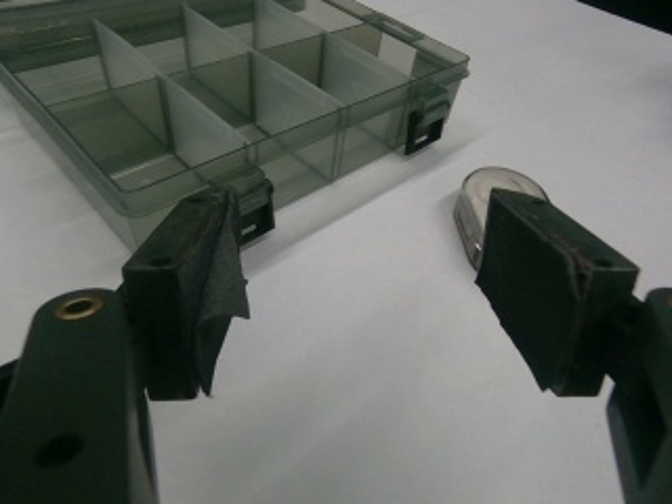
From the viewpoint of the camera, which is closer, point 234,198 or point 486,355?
point 234,198

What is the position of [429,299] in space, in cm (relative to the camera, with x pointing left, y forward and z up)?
(-3.7, 18.3, -1.9)

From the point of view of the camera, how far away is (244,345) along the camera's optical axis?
0.520 feet

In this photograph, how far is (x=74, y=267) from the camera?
17.2 centimetres

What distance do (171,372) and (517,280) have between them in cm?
7.0

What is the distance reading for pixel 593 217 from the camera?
9.17 inches

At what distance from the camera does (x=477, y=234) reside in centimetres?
19.4

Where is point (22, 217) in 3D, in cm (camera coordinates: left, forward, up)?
(12.9, 18.7, 1.4)

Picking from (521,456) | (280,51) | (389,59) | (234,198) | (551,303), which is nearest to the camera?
(551,303)

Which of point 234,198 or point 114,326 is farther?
point 234,198

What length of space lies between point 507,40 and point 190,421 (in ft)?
1.27

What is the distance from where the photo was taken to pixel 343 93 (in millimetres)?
257

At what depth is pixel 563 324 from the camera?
81 millimetres

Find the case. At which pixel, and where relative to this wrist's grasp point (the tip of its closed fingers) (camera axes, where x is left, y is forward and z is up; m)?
(477,187), offset (-0.059, 0.100, 0.025)

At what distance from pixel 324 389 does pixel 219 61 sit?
15.5 cm

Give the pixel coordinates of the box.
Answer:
[208, 95]

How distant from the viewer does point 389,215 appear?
0.704 feet

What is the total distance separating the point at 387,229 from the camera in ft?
0.68
